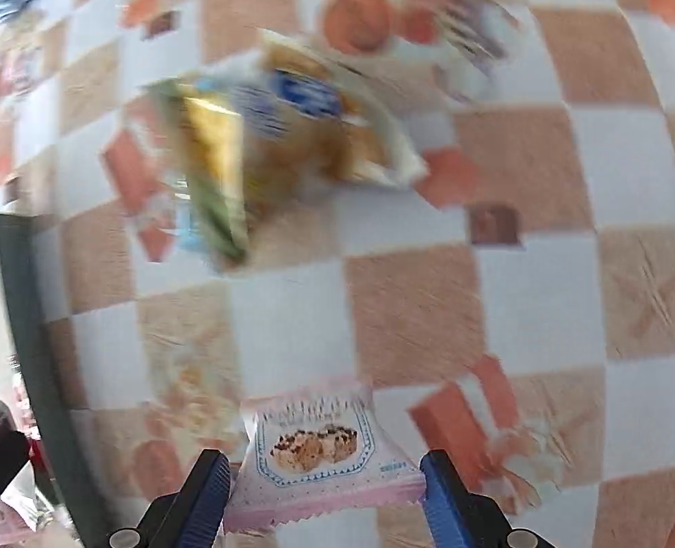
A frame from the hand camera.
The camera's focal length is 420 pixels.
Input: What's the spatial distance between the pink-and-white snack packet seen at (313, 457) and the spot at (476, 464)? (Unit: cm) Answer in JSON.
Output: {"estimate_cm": 12.3}
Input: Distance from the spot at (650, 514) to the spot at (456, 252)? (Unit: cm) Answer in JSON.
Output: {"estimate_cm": 20.0}
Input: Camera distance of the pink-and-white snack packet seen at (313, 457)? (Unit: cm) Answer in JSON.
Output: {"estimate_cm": 11.7}
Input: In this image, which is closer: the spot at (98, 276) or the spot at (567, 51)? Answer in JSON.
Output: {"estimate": "spot at (567, 51)"}
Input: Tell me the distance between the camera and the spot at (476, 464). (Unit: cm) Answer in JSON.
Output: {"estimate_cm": 19.8}
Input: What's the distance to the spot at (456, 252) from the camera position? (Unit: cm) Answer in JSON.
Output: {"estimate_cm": 20.4}
